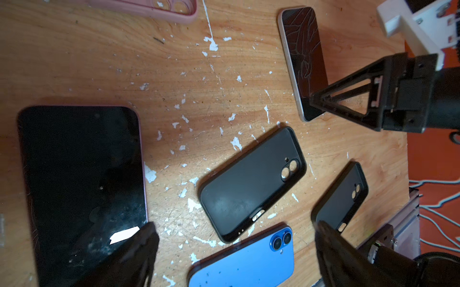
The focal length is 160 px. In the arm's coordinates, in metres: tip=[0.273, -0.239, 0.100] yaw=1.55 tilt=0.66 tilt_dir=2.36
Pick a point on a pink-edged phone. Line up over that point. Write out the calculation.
Pink-edged phone: at (79, 174)
Going straight down, the gripper lands at: (192, 189)
Error right in the picture ≈ -0.088 m
Error up in the picture ≈ 0.025 m
Picture right, in the arm's axes = (cos(yaw), sin(yaw)) = (cos(1.55), sin(1.55)) = (0.021, 1.000)
Picture up, in the arm's axes = (-sin(yaw), cos(yaw)) = (-1.000, 0.021)
Move = error right · picture right + error up · picture up = -0.088 · (0.021, 1.000) + 0.025 · (-1.000, 0.021) = (-0.027, -0.087) m
Goal = tip + move = (0.273, -0.239) + (-0.027, -0.087) = (0.246, -0.326) m
Distance to move = √((-0.027)² + (-0.087)²) = 0.091 m
Lined up before the move (within 0.02 m)? 0.091 ≥ 0.02, so no
